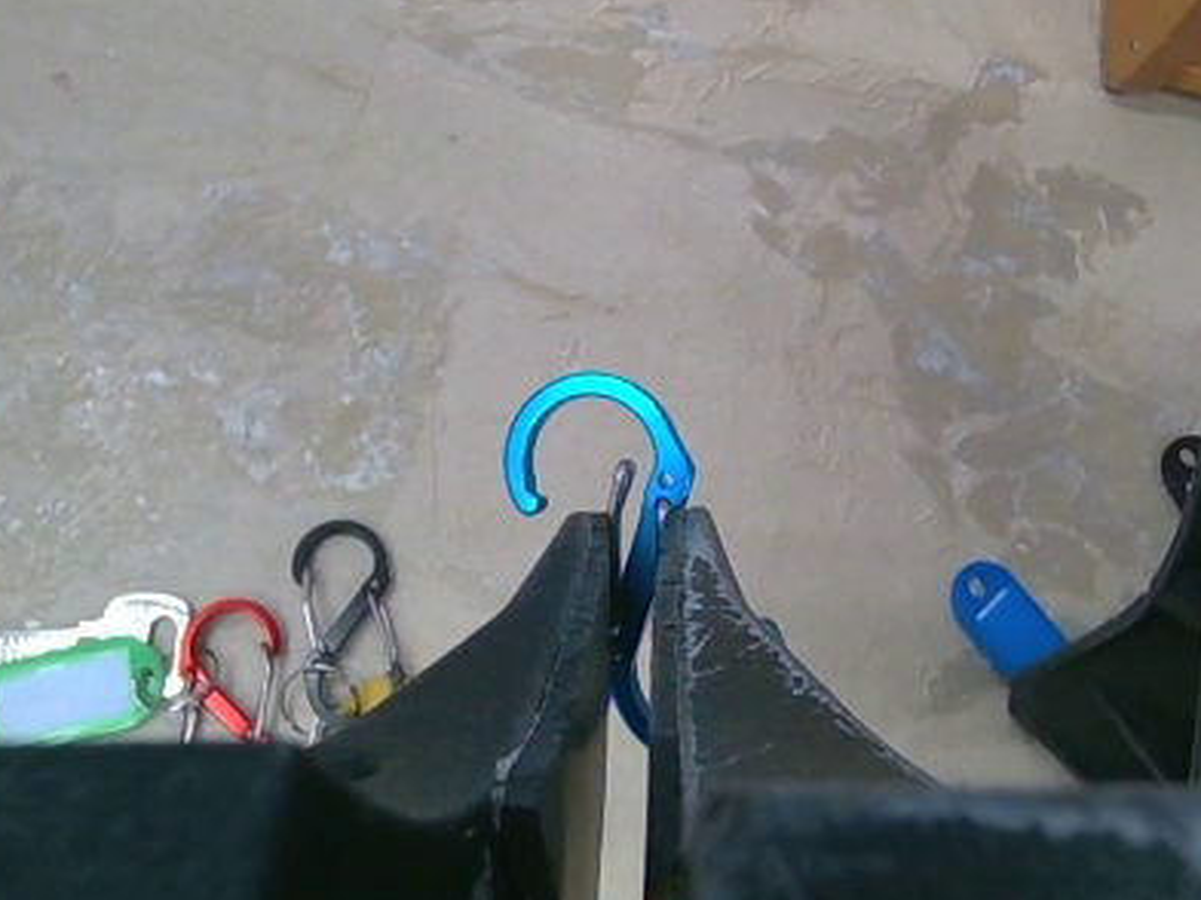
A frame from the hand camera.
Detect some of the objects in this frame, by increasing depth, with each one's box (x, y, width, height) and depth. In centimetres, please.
red carabiner: [178, 597, 104, 147], 27.7 cm
black carabiner: [291, 520, 113, 206], 28.4 cm

